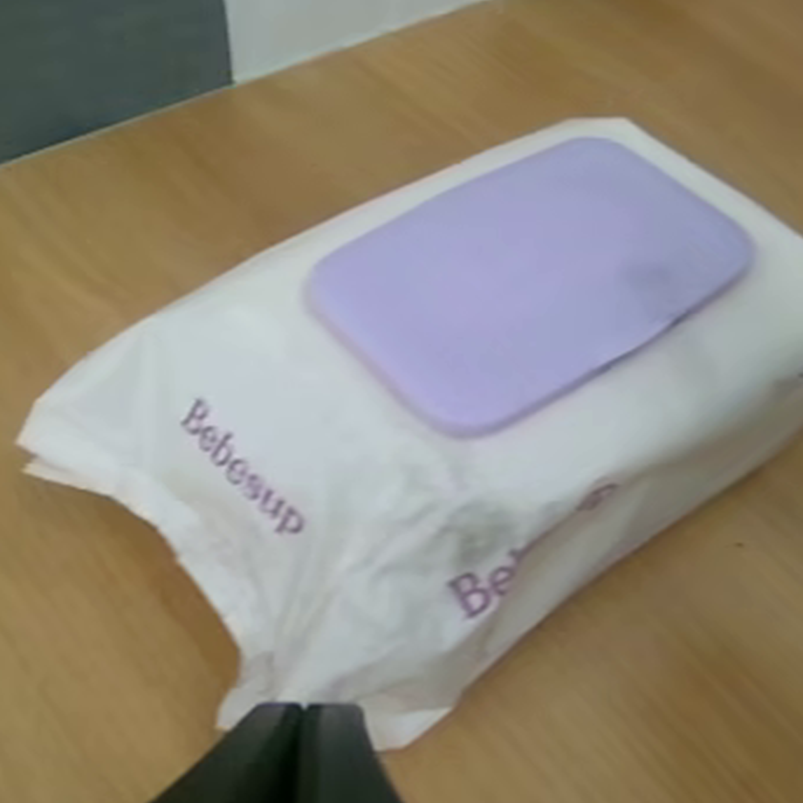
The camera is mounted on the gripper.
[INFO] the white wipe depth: 0.203 m
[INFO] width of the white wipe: 0.119 m
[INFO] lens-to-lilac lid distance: 0.231 m
